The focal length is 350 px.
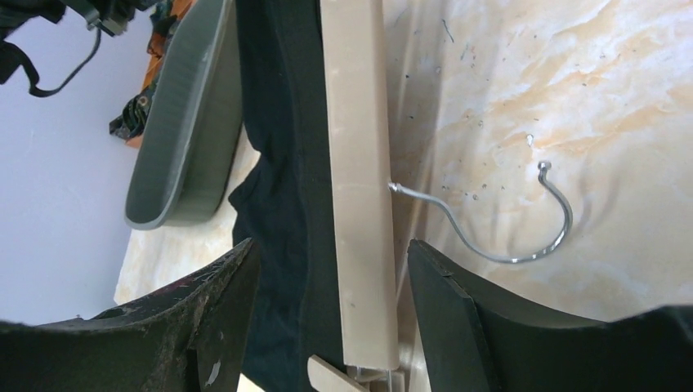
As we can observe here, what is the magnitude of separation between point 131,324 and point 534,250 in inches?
6.33

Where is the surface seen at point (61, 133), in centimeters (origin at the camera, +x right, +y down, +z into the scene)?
(-58.3, -13.3, 71.4)

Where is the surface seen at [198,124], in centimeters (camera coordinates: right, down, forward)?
(-16.4, -8.2, 38.9)

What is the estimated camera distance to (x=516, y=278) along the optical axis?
0.543 feet

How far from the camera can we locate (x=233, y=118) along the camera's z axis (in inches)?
16.94

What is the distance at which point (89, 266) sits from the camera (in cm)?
74.5

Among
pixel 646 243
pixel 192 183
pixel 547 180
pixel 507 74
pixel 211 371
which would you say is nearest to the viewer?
pixel 211 371

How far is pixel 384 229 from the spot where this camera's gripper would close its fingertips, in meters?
0.03

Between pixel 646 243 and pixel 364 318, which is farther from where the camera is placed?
pixel 364 318

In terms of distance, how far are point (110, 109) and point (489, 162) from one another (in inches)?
33.43

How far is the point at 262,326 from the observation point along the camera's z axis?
0.956ft

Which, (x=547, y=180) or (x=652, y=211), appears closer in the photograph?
(x=652, y=211)

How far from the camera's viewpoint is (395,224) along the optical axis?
22.7cm

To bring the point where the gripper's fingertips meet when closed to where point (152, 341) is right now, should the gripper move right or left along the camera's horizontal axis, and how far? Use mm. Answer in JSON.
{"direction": "left", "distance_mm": 31}

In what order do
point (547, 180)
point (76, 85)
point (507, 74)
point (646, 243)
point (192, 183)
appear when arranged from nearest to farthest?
point (646, 243)
point (547, 180)
point (507, 74)
point (192, 183)
point (76, 85)

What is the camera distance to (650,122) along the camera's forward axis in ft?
0.47

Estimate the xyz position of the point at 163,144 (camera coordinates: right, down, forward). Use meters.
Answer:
(-0.305, -0.091, 0.587)

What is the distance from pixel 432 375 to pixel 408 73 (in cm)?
20.3

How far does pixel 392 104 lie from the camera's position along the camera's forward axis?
0.842ft

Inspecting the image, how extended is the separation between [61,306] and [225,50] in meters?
0.67

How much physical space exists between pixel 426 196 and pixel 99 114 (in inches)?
32.18

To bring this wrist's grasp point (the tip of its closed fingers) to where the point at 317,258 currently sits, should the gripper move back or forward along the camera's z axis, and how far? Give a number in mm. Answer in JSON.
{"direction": "forward", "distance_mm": 52}

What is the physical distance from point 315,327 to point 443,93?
0.17 metres

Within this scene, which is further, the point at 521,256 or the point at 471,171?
the point at 471,171

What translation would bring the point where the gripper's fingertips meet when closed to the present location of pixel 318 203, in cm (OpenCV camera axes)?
(-1.2, -1.8, 4.5)

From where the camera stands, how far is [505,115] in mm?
190

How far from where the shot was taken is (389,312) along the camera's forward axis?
0.567ft
